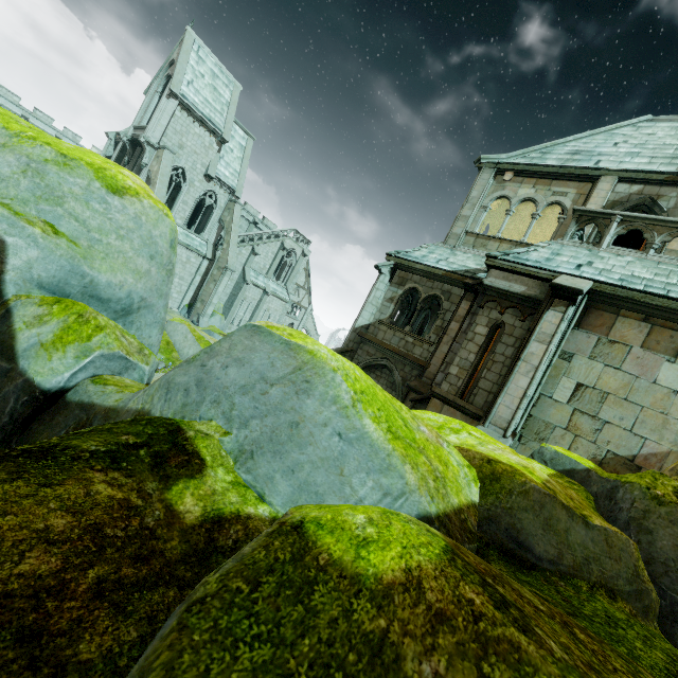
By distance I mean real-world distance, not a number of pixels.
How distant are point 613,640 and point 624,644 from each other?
88 mm

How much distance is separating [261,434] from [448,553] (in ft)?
4.26

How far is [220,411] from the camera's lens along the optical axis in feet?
7.25

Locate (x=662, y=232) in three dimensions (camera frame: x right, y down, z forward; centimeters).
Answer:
(861, -283, 902)

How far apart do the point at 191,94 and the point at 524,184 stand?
1047 inches

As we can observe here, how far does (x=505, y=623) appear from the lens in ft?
2.87

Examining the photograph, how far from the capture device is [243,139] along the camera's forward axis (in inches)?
1299

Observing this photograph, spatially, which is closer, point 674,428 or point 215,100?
point 674,428

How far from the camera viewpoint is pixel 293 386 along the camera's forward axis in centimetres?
217

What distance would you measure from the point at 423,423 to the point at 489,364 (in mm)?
7738

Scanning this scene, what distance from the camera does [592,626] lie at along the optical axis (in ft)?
6.85

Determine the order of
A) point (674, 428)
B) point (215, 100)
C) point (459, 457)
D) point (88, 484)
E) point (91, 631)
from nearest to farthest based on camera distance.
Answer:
point (91, 631), point (88, 484), point (459, 457), point (674, 428), point (215, 100)

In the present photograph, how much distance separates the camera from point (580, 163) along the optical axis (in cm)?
1331

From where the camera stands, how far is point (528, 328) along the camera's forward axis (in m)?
9.03

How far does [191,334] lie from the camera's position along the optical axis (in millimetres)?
18234

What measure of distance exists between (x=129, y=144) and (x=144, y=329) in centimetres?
3252

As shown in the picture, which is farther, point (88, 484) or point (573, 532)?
point (573, 532)

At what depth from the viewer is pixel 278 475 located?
192cm

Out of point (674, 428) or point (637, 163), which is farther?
point (637, 163)

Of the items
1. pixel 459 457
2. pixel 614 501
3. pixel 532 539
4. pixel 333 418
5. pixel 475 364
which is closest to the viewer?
pixel 333 418

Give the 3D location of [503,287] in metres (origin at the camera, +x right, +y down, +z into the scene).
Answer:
(4.71, -1.47, 9.69)

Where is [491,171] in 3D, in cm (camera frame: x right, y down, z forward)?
(651, -719, 1452)

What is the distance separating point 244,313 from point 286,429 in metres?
37.5
